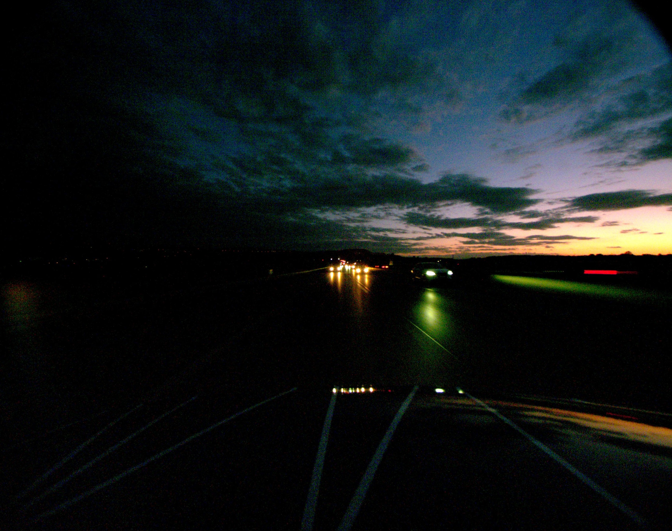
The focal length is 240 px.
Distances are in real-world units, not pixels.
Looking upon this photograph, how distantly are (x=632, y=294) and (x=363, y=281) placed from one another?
16.7 m

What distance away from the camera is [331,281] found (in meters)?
24.2

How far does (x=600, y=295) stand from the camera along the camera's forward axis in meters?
8.58

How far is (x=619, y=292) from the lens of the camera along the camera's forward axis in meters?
8.03

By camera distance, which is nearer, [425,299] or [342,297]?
[425,299]

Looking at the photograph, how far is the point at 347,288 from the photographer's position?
16.7m

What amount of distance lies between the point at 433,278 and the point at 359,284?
235 inches

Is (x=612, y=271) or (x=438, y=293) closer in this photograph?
(x=438, y=293)

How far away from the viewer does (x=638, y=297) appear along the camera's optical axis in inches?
295

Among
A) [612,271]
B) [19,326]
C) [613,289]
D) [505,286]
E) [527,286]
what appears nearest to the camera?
[19,326]

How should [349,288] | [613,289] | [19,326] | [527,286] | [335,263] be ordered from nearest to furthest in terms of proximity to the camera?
[19,326], [613,289], [527,286], [349,288], [335,263]

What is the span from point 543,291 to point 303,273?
3410 cm

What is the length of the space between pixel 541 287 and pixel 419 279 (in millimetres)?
8652

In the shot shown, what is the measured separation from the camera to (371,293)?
44.8 ft

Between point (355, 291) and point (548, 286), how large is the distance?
9.45m

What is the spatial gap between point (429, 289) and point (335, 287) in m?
6.52

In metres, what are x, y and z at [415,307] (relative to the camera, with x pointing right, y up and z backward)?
(2.97, -1.48, -8.91)

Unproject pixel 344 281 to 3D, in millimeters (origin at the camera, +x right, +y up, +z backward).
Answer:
(679, -1375, -23479)

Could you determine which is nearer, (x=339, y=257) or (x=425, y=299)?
(x=425, y=299)

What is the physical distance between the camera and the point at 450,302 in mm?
9858

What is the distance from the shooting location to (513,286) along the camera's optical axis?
42.2 ft

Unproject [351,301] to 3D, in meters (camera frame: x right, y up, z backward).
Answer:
(0.66, -1.53, -10.93)

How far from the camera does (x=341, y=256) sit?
65678 millimetres
